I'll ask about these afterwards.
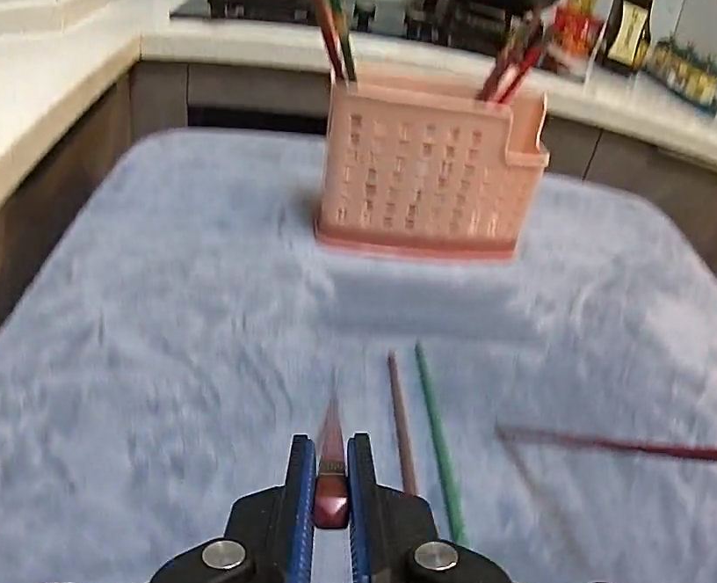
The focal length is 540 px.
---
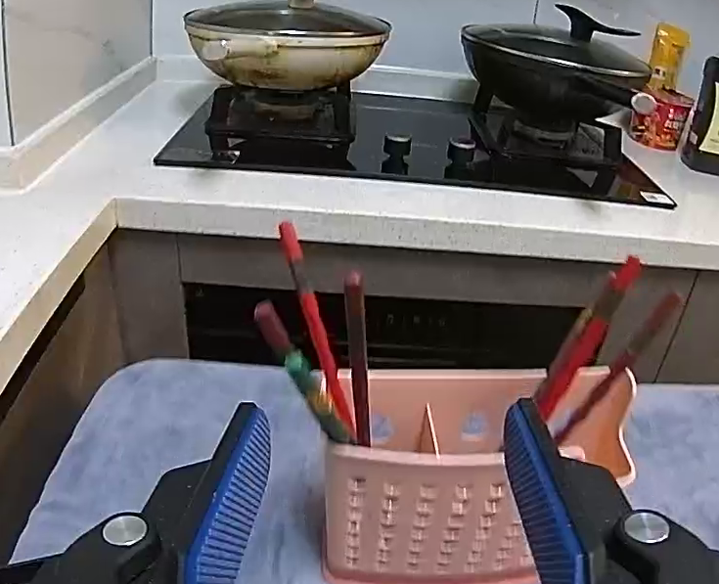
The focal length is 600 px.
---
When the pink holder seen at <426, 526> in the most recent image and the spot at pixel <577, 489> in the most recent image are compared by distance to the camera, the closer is the spot at pixel <577, 489> in the most recent image.
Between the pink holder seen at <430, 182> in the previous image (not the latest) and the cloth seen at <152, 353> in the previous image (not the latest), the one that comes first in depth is the cloth.
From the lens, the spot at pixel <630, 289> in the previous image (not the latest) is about 48.9 cm away.
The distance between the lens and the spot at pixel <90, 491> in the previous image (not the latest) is 25.4 cm.
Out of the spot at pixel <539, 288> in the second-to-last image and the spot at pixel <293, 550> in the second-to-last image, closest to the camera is the spot at pixel <293, 550> in the second-to-last image.
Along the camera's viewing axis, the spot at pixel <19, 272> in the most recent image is 52.8 cm out.
